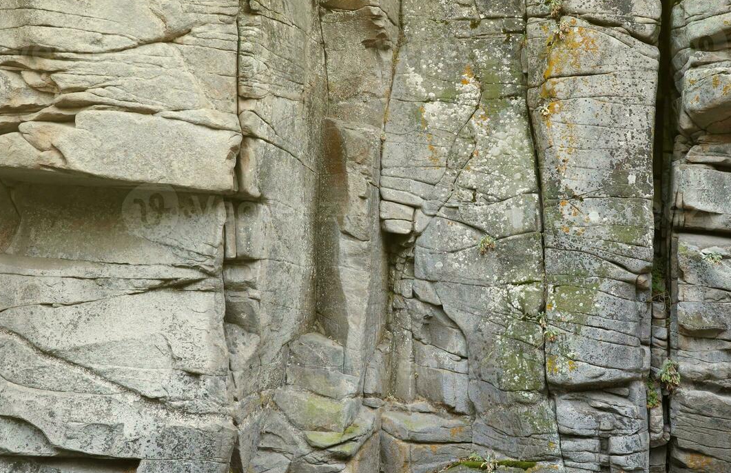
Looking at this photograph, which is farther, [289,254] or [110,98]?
[289,254]

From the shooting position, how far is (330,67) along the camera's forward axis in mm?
9467

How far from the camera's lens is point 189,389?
7397mm

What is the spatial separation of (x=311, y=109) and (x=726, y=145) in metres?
5.16

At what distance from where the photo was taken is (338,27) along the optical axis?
9396mm

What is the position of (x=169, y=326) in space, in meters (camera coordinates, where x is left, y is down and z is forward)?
(1.91, 0.88, 7.42)

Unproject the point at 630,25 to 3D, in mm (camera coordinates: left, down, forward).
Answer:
(-3204, -2549, 8935)

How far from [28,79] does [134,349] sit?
2633mm

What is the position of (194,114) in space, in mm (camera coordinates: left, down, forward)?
(1588, -1139, 7046)

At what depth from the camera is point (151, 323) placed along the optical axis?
7389 mm

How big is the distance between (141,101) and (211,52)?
0.90m

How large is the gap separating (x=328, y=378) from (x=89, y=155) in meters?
3.79

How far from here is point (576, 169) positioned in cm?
897

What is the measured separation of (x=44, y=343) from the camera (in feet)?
23.8

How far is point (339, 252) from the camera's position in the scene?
919cm

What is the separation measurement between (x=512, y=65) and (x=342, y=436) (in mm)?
5046

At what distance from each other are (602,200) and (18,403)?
21.7 feet

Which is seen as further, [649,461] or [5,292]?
[649,461]

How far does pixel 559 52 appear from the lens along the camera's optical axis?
9.04 metres

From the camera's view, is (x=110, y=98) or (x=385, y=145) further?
(x=385, y=145)

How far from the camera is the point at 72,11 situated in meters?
6.68
